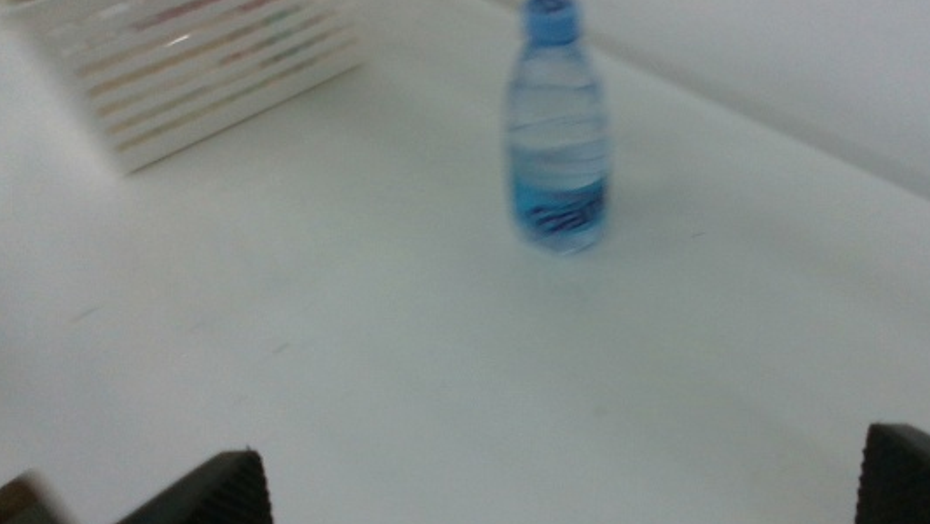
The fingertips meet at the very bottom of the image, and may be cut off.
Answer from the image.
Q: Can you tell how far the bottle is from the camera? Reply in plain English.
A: Approximately 0.464 metres.
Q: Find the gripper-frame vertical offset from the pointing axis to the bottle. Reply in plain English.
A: You need 0.007 metres up.
